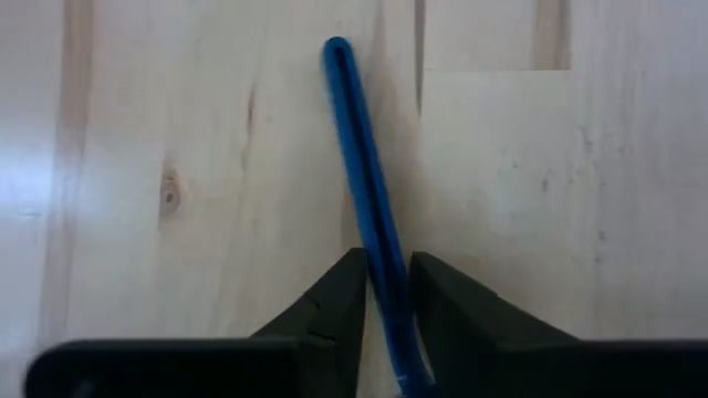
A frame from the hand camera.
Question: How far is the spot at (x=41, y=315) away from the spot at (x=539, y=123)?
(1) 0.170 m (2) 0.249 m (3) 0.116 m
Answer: 1

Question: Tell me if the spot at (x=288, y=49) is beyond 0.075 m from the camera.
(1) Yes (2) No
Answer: 1

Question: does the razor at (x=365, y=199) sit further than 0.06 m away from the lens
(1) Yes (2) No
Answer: 1

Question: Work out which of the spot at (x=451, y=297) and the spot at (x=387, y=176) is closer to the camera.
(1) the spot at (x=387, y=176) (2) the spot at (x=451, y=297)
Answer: 2

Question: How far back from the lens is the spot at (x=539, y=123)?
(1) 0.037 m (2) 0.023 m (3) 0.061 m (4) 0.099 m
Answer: 4

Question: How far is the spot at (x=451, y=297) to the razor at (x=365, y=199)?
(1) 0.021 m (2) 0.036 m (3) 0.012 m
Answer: 2

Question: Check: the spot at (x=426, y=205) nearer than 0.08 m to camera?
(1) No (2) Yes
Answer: 1

